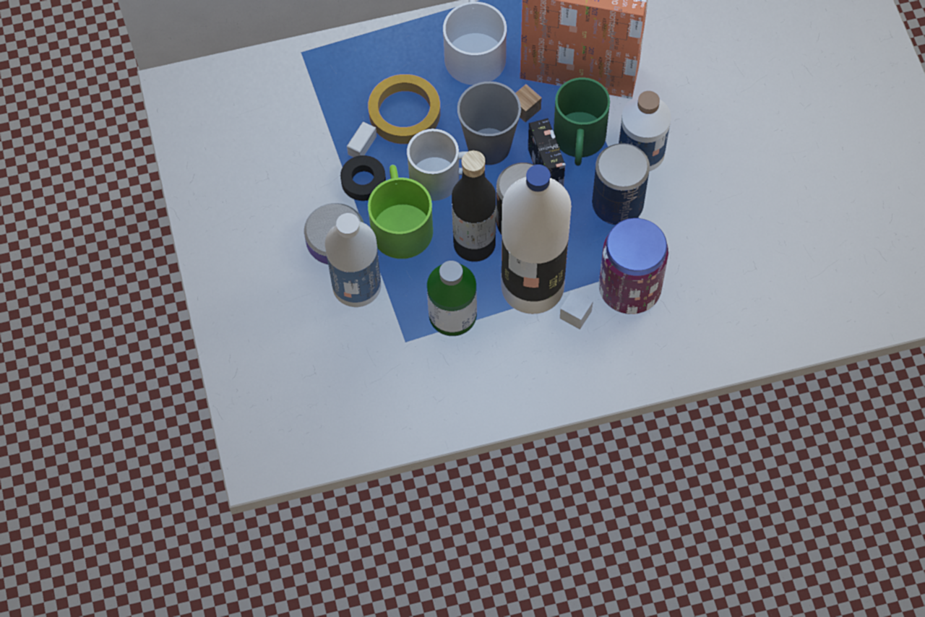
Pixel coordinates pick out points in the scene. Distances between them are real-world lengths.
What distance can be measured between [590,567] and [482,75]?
889 mm

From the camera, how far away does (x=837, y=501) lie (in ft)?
10.298

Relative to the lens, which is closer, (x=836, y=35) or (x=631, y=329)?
(x=631, y=329)

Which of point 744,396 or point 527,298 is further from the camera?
point 744,396

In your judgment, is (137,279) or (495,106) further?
(137,279)

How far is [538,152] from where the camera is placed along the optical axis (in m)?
2.587

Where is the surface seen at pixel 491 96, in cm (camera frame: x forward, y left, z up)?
(261.9, -4.1, 30.0)

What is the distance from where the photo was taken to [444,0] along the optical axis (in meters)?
3.090

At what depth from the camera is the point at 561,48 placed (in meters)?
2.624

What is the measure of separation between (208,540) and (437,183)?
0.871m

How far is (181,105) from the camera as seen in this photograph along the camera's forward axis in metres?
2.709

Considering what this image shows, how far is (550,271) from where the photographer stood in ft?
8.027

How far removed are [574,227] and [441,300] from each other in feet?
0.868

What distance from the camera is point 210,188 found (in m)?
2.648

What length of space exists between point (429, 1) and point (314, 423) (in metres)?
0.902

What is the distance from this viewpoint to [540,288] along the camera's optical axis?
2.485 m

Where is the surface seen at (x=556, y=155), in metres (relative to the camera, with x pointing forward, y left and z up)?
(2.579, -0.132, 0.213)
